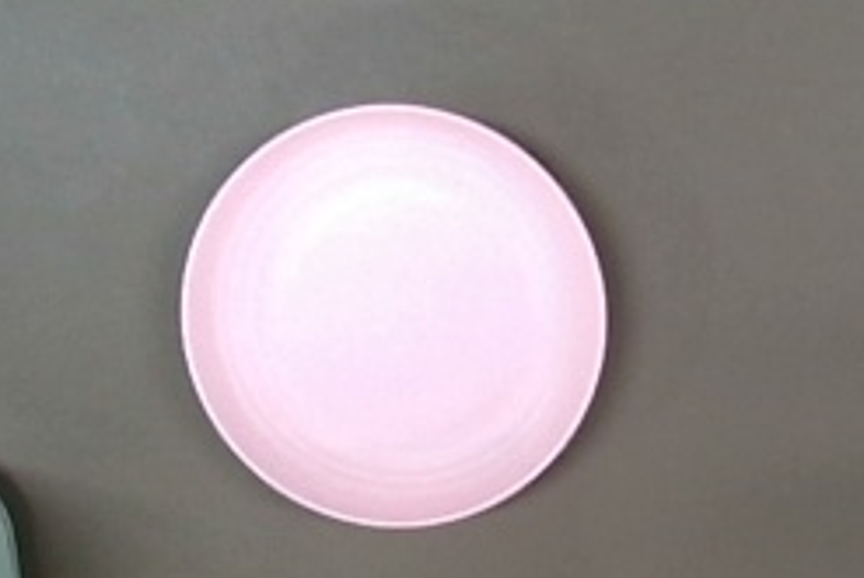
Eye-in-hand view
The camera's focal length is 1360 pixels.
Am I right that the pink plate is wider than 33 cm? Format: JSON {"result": false}
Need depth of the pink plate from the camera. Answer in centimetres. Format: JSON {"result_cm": 65.8}
